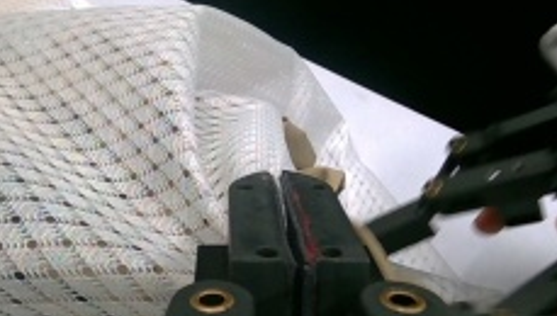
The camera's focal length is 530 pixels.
> How much greater is the camera distance to the spot at pixel column 81, row 258 than to the spot at pixel column 266, row 244? A rough figure will do.
4 cm.
> What's the spatial distance between the spot at pixel column 516, row 142 and the spot at pixel column 465, row 164? A rough figure will do.
2 cm.
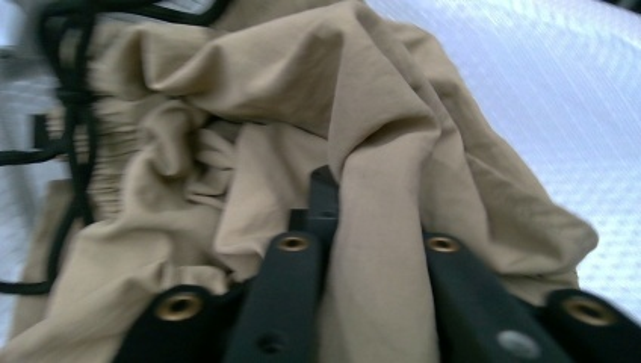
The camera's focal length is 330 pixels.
> What's the spatial distance between the spot at pixel column 493, row 256 and the spot at pixel column 242, row 247? A rough figure will do.
7 cm.
